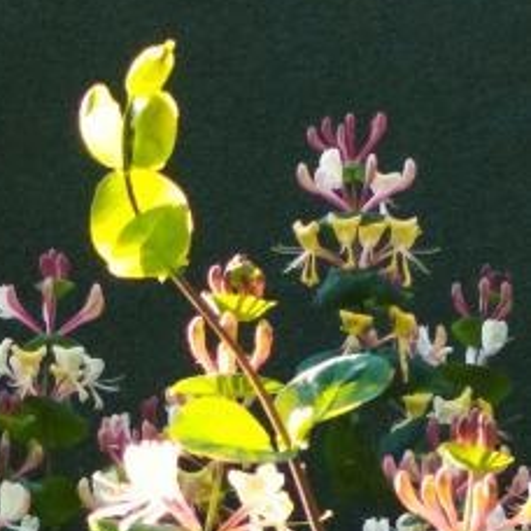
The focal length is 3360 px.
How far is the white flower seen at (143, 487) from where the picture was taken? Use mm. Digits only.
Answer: 1136
